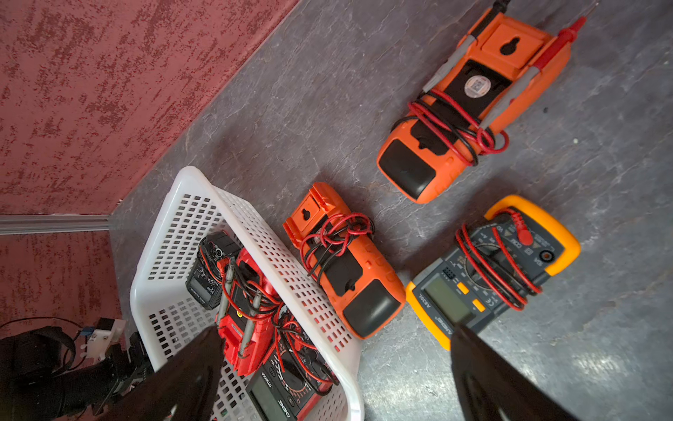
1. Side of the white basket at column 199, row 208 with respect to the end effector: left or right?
Left
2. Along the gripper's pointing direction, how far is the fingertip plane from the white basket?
Approximately 26.1 cm
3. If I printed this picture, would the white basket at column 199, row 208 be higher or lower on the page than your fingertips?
Higher
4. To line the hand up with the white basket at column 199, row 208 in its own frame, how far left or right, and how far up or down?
Left: 20.8 cm, then down: 7.8 cm
